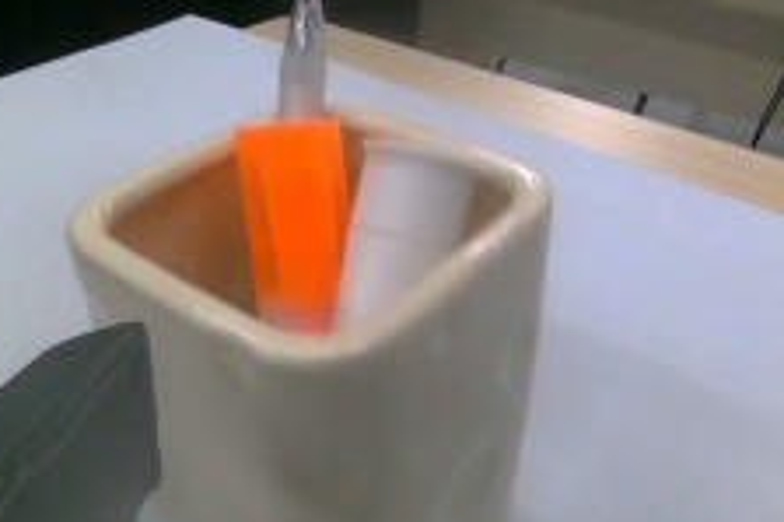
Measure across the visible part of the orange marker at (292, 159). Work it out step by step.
True size ≈ 2.3 cm
Endpoints: (235, 164), (343, 155)
Size in the image = √((343 − 235)² + (164 − 155)²) = 108 px
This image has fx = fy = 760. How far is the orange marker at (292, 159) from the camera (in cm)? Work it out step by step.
Depth = focal length × true size ÷ size in the image = 760 × 2.3 ÷ 108 = 16.2 cm
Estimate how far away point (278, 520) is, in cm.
14.8
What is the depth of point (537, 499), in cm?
22.9
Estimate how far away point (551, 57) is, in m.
1.603
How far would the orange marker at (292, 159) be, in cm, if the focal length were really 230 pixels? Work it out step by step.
Depth = focal length × true size ÷ size in the image = 230 × 2.3 ÷ 108 = 4.9 cm
